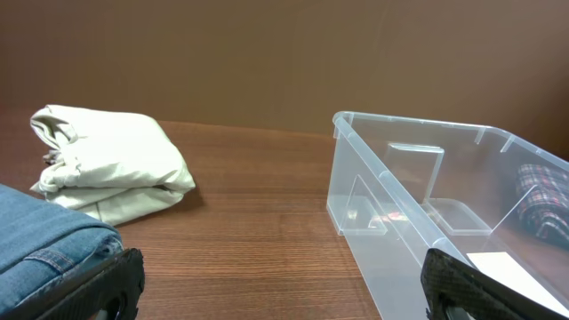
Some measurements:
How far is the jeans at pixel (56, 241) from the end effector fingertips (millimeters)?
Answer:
232 mm
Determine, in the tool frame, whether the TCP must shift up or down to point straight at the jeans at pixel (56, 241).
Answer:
Down
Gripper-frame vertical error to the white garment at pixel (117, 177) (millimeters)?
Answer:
Down by 81 mm
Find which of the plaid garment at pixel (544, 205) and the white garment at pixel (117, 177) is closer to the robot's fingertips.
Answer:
The white garment
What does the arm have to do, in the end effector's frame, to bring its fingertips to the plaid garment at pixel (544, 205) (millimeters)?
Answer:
Right by 312 mm, down by 128 mm, forward by 215 mm
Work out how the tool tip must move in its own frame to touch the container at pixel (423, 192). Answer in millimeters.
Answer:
Right by 215 mm, down by 170 mm, forward by 311 mm
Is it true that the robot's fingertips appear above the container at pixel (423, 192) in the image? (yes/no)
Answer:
No
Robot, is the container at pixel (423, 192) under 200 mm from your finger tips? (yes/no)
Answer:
No
